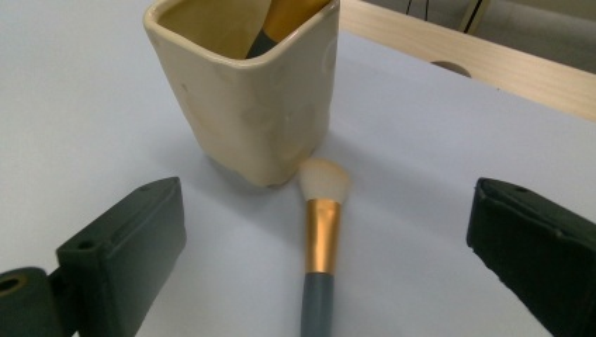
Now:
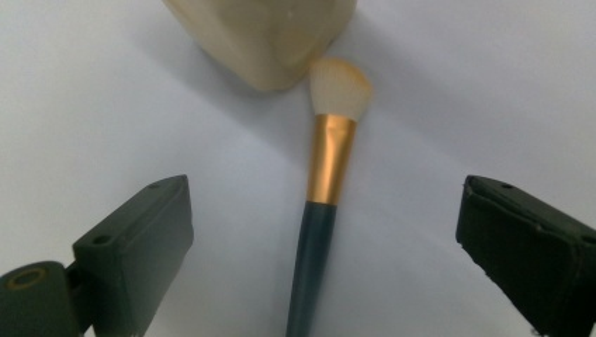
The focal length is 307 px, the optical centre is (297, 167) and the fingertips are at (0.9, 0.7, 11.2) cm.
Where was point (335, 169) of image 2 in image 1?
[328, 243]
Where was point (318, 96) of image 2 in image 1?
[307, 185]
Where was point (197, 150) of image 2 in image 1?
[201, 241]
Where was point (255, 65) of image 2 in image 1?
[258, 159]
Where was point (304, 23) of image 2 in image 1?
[295, 127]
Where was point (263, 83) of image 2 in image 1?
[262, 179]
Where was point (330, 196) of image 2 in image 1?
[327, 266]
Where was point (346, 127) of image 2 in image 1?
[333, 207]
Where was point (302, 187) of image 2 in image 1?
[300, 266]
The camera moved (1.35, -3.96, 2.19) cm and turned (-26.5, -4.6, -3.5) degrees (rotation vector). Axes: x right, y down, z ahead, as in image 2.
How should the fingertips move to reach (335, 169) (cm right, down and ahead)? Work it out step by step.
Same point in image 1: (328, 243)
Lens distortion: small
Corrected for the turn = (328, 243) rotated by (26.5, 4.6, 3.5) degrees = (353, 101)
Shift in y = 101 - 169 = -68 px
Pixels from centre = 101 - 167 = -66 px
Depth = (focal length · move down - pixels from centre · move ahead) / shift = (307 · (-3.96) - (-66) · 2.19) / (-68) = (-1215.72 - (-144.54)) / (-68) = -1071.18 / (-68) = 15.8 cm
Right of the camera = (x - centre x) · depth / focal length = (335 - 297) · 15.8 / 307 = 2.0 cm
Down from the camera = (y - centre y) · depth / focal length = (169 - 167) · 15.8 / 307 = 0.1 cm
From the fingertips = (right, down, depth) - fingertips = (2.0, 0.1, 15.8) - (0.9, 0.7, 11.2) = (1.1, -0.6, 4.6) cm
If I closed now, would that point be between the fingertips? no
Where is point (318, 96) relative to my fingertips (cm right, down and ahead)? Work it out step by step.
Same point in image 1: (307, 185)
Lens distortion: small
Corrected for the turn = (307, 185) rotated by (26.5, 4.6, 3.5) degrees = (338, 37)
Shift in y = 37 - 96 = -59 px
Pixels from centre = 37 - 167 = -130 px
Depth = (focal length · move down - pixels from centre · move ahead) / shift = (307 · (-3.96) - (-130) · 2.19) / (-59) = (-1215.72 - (-284.7)) / (-59) = -931.02 / (-59) = 15.8 cm
Right of the camera = (x - centre x) · depth / focal length = (318 - 297) · 15.8 / 307 = 1.1 cm
Down from the camera = (y - centre y) · depth / focal length = (96 - 167) · 15.8 / 307 = -3.7 cm
From the fingertips = (right, down, depth) - fingertips = (1.1, -3.7, 15.8) - (0.9, 0.7, 11.2) = (0.2, -4.4, 4.6) cm
If I closed now, would that point be between the fingertips? no
